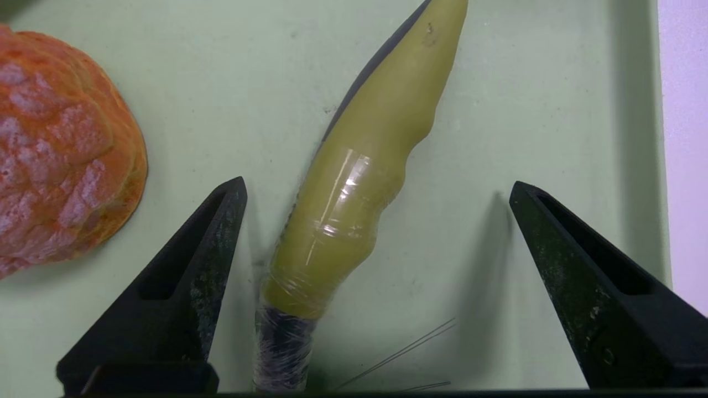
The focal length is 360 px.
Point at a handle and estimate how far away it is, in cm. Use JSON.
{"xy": [359, 188], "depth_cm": 10.3}
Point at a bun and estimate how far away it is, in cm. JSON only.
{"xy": [61, 161], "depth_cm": 8.9}
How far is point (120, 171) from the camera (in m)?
0.107
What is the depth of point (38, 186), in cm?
8.7
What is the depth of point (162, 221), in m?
0.129
